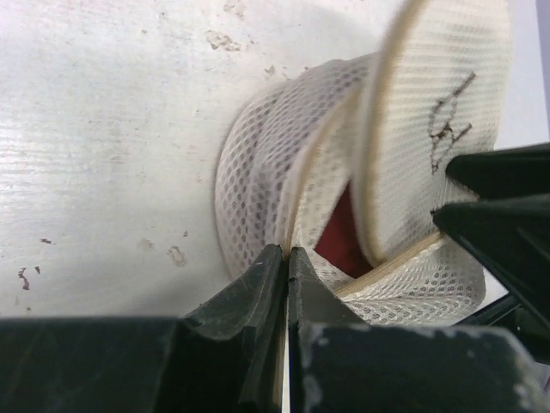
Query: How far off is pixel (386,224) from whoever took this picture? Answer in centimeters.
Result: about 16.1 centimeters
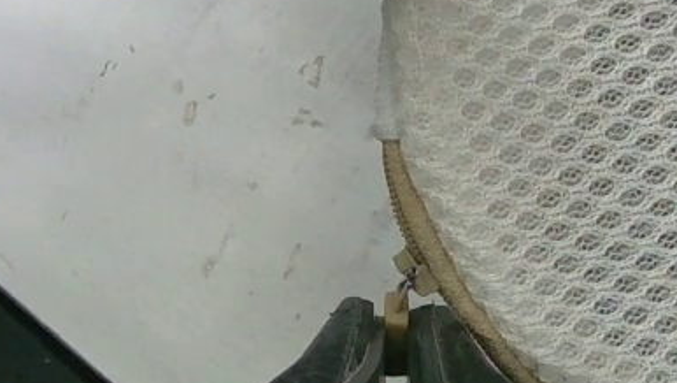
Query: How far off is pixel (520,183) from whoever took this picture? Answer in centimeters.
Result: about 15.0 centimeters
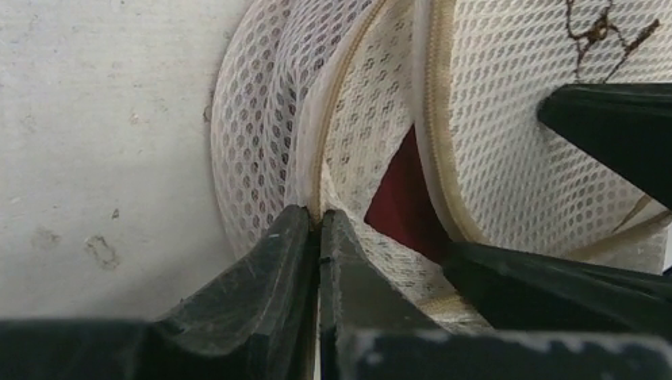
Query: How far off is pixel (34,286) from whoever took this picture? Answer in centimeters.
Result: about 16.1 centimeters
